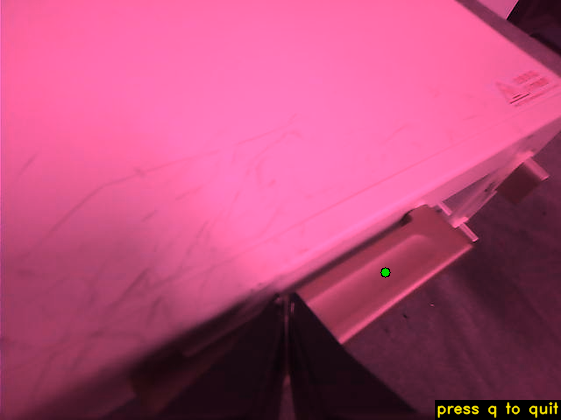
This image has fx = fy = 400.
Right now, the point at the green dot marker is 4.6 cm from the gripper tips.
